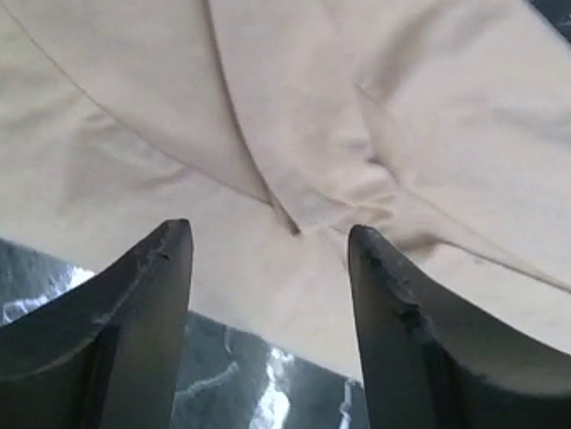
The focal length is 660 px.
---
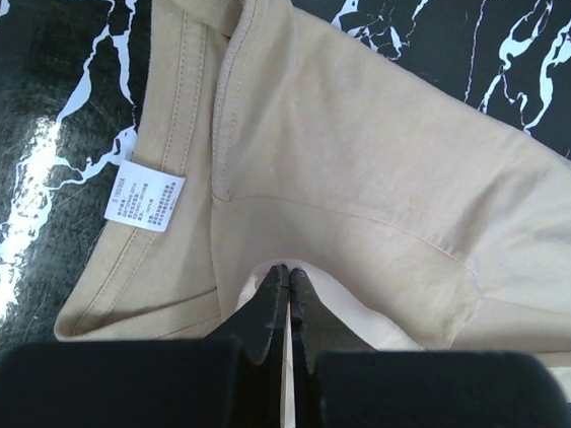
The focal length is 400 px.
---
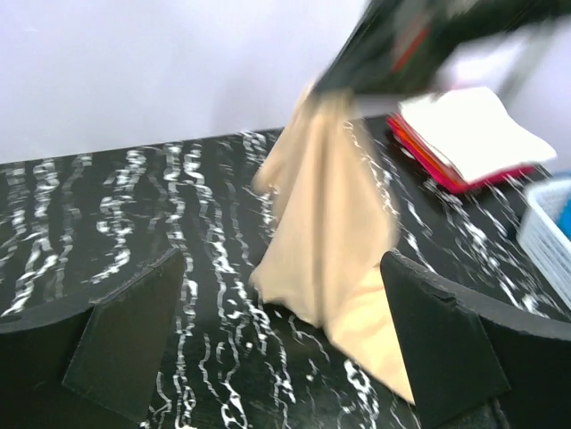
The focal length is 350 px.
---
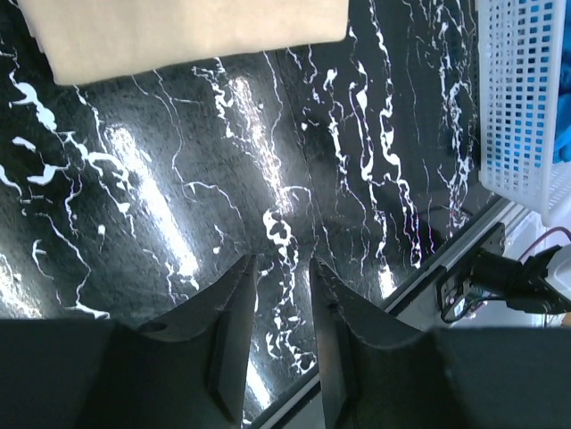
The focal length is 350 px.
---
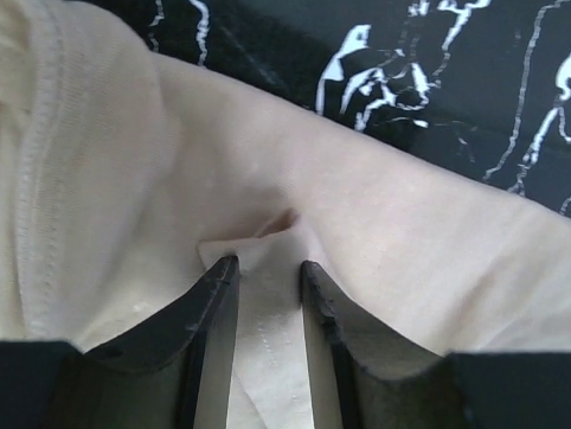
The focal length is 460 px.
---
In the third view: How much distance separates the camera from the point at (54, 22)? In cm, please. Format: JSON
{"result_cm": 49.3}

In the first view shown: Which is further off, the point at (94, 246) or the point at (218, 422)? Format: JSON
{"result": "point at (218, 422)"}

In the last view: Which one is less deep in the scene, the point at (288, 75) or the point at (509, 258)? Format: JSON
{"result": "point at (288, 75)"}

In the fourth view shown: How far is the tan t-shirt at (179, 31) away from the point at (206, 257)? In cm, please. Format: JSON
{"result_cm": 16.6}

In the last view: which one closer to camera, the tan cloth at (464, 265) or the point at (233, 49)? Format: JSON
{"result": "point at (233, 49)"}

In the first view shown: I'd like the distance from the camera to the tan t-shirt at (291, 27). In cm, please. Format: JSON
{"result_cm": 29.0}

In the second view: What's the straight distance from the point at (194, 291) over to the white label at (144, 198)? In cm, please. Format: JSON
{"result_cm": 6.5}

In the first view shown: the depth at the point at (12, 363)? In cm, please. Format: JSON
{"result_cm": 6.7}

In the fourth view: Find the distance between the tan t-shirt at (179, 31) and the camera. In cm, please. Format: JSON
{"result_cm": 21.5}

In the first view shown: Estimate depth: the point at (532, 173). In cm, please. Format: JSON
{"result_cm": 38.7}

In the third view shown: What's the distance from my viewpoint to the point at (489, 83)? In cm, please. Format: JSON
{"result_cm": 83.3}

